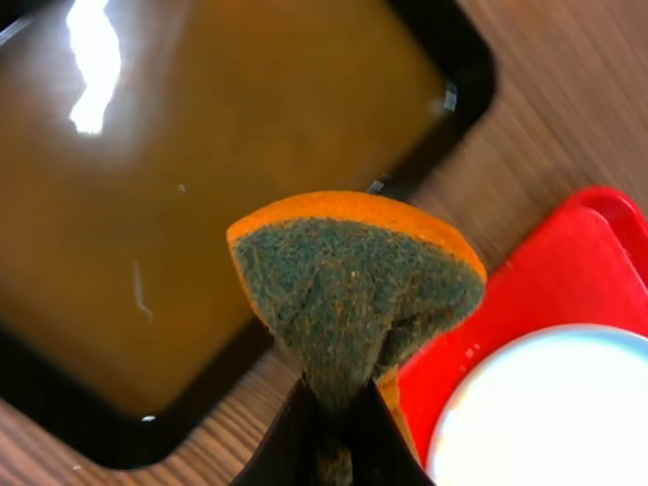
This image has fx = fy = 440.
est. distance the spot at (51, 377) to the spot at (208, 338) (mm): 72
distance camera to the spot at (512, 112) (mm): 279
the spot at (208, 338) camera range (mm): 229
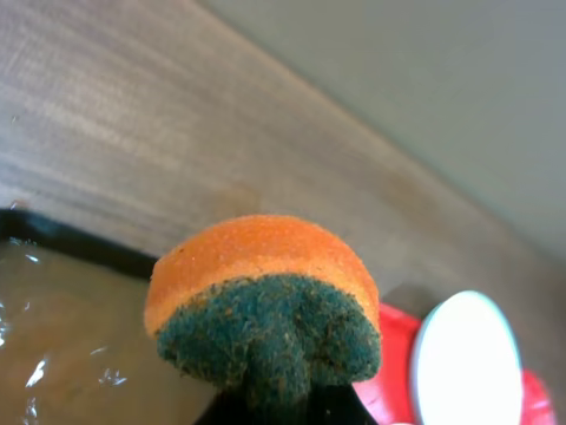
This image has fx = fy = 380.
est. distance the spot at (40, 196) to the spot at (321, 335) (mm): 251
distance camera to the spot at (435, 17) (mm): 363
the spot at (340, 137) camera range (mm): 454
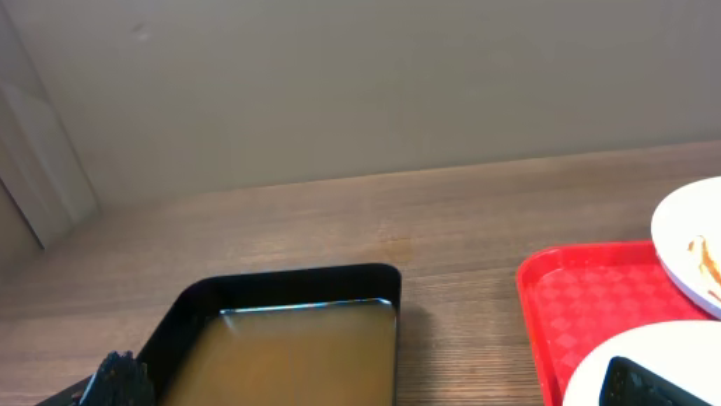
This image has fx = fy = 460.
est. distance the spot at (562, 398) to the spot at (625, 76) (mm): 420
distance camera to the spot at (25, 126) (mm): 633
the spot at (129, 324) camera range (mm): 427
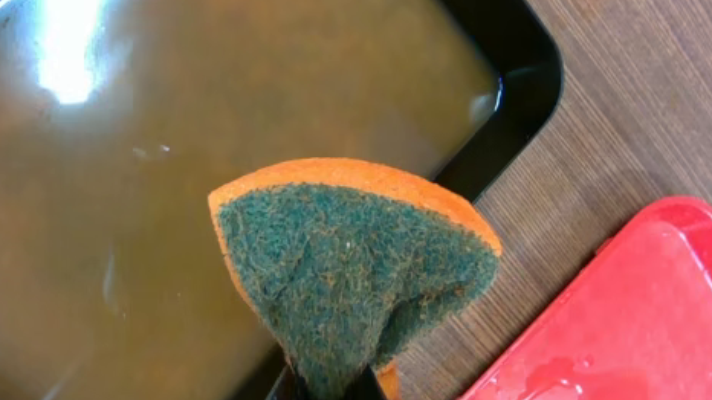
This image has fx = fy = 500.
est. distance the spot at (475, 153) to the spot at (31, 12) (mm): 188
distance camera to the spot at (243, 316) (mm): 210
the spot at (31, 12) camera range (mm): 178
